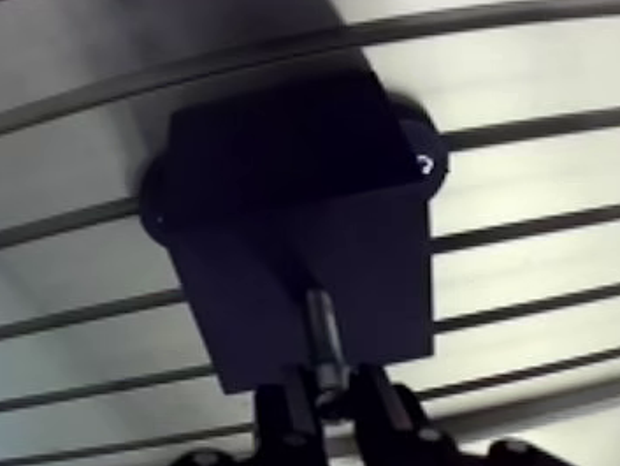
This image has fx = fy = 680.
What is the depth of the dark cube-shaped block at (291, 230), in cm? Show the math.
Real span ~ 7.5 cm
Opposite edges: (168, 254), (429, 205)
Span in the image = sqrt((429 - 168)**2 + (254 - 205)**2) = 266 px
Depth = focal length * real span / span in the image = 680 * 7.5 / 266 = 19.2 cm
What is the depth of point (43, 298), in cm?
29.6
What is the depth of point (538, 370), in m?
0.338
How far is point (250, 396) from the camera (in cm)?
34.2
